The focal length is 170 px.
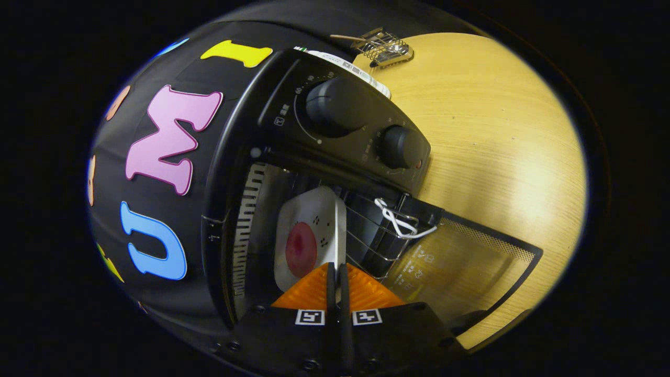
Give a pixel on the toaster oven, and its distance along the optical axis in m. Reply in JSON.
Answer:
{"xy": [293, 131], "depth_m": 0.078}

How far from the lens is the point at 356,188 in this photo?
125mm

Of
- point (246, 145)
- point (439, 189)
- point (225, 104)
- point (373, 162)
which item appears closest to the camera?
point (246, 145)

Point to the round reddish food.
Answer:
(300, 249)

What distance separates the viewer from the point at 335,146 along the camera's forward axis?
0.312 feet

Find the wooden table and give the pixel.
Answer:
(497,131)

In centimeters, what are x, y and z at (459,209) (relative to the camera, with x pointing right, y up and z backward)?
(12.4, -1.7, -14.4)

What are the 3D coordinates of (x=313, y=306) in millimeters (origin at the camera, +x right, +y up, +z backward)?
(-14, -72, -77)

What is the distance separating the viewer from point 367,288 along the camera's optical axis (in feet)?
0.320

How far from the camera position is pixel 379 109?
0.341 feet

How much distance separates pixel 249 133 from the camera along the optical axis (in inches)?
2.68

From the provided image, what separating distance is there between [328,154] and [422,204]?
0.098 m

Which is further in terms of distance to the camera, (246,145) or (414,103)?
(414,103)

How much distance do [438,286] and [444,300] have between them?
0.022 metres

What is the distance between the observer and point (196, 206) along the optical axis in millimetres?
395

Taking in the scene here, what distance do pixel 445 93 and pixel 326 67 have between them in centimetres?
19.7

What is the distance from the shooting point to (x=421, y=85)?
0.197 meters

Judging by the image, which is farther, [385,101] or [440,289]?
[440,289]

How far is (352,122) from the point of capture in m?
0.084

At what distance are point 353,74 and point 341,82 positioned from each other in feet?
0.088

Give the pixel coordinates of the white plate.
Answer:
(313, 205)
